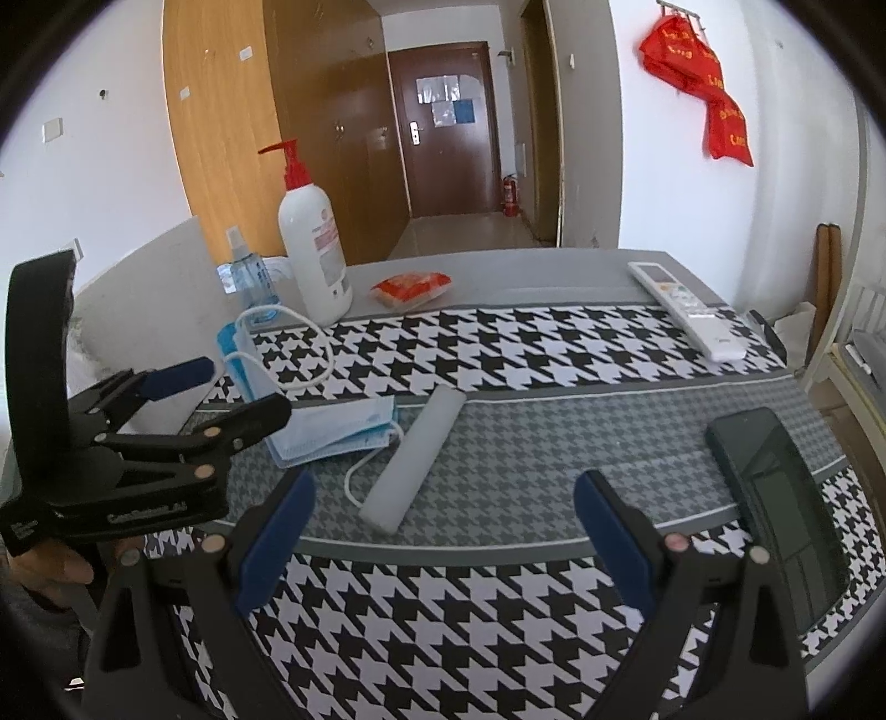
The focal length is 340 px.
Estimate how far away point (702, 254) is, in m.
1.062
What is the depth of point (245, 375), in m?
0.166
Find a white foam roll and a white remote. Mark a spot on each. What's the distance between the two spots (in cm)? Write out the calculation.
White foam roll: pixel (398, 483), depth ≈ 17.7 cm
White remote: pixel (712, 336), depth ≈ 23.0 cm
Gap in the image plane ≈ 27.9 cm
Depth gap = 23.0 - 17.7 = 5.3 cm
Distance = √(gap in the image plane² + depth gap²) = √(27.9² + 5.3²) = 28.4 cm
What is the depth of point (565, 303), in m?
0.323
